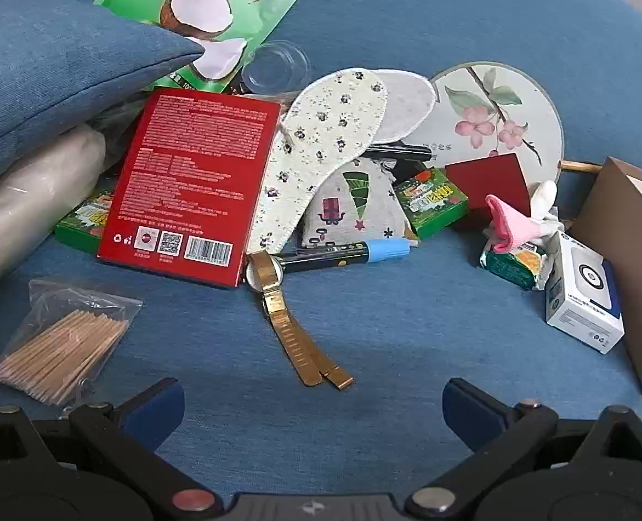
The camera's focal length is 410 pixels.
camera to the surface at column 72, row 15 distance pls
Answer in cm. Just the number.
17.7

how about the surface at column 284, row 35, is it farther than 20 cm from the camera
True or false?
True.

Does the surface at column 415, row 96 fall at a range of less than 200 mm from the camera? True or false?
False.

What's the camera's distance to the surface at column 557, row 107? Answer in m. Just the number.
0.399

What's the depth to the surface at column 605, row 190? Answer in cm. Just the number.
39.7

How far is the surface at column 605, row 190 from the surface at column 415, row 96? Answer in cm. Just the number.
25.3

